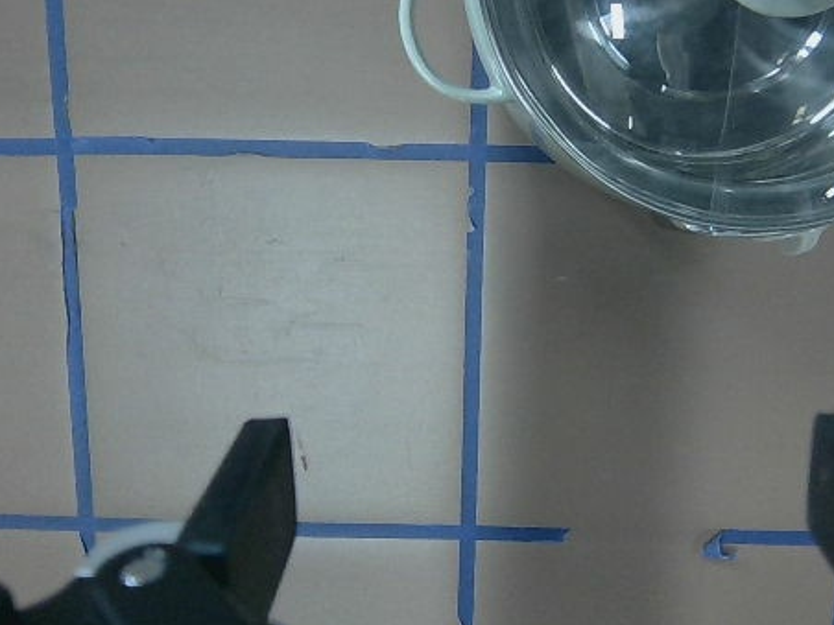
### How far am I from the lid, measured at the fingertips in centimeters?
About 21.8 cm

